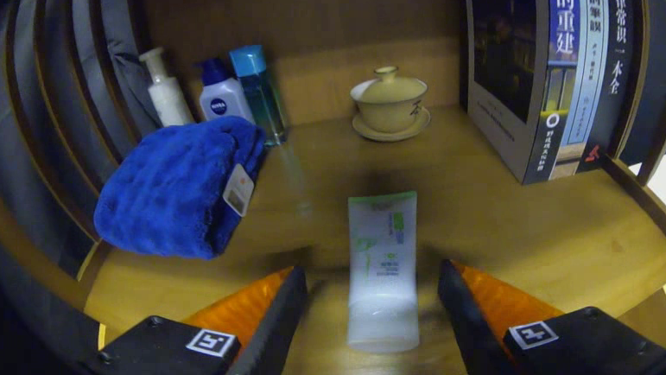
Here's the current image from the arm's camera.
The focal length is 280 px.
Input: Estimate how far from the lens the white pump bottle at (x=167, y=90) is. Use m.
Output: 0.333
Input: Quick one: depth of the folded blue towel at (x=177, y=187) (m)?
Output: 0.243
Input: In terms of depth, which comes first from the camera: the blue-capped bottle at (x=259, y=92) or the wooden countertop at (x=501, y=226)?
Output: wooden countertop
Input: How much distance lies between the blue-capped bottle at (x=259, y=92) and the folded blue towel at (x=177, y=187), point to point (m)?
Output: 0.174
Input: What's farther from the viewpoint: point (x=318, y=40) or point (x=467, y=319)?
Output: point (x=318, y=40)
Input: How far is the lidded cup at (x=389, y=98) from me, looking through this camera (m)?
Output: 0.318
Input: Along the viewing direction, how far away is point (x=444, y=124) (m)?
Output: 0.342
